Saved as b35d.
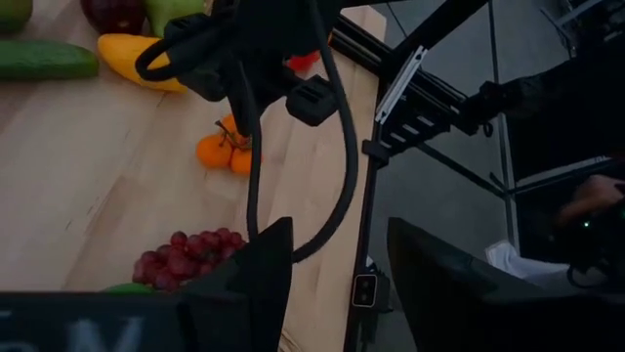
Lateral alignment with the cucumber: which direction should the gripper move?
left

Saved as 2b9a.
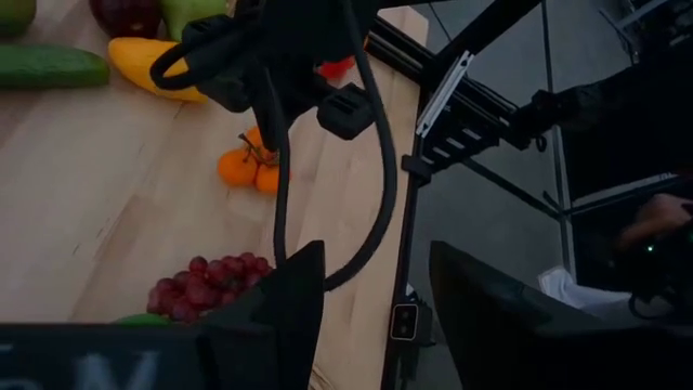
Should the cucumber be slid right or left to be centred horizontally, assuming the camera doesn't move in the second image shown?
right

